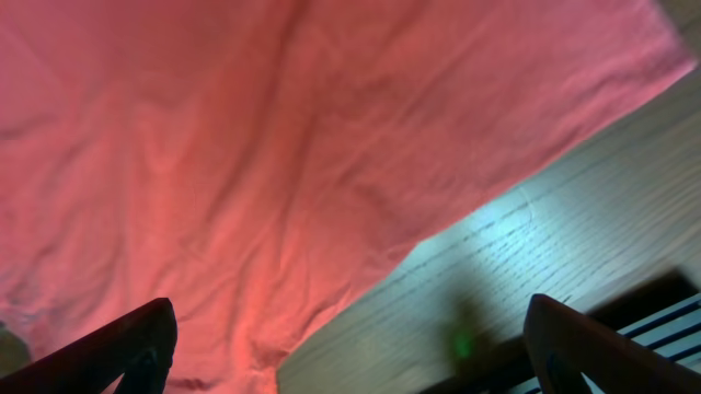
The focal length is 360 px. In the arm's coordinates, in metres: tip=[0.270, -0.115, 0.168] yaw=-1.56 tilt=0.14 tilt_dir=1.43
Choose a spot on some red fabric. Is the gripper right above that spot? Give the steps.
Red fabric: pixel (252, 140)
Where the gripper would land: (382, 146)
Error right in the picture ≈ -0.101 m
Error up in the picture ≈ -0.001 m
Picture right, in the arm's axes = (cos(yaw), sin(yaw)) = (cos(-1.56), sin(-1.56)) = (0.011, -1.000)
Picture up, in the arm's axes = (-sin(yaw), cos(yaw)) = (1.000, 0.011)
Move = error right × picture right + error up × picture up = -0.101 × (0.011, -1.000) + (-0.001) × (1.000, 0.011) = (-0.002, 0.101) m
Target = tip + move = (0.270, -0.115) + (-0.002, 0.101) = (0.268, -0.014) m
Distance to move = √((-0.002)² + 0.101²) = 0.101 m
Lined up (within 0.02 m)? 0.101 ≥ 0.02, so no
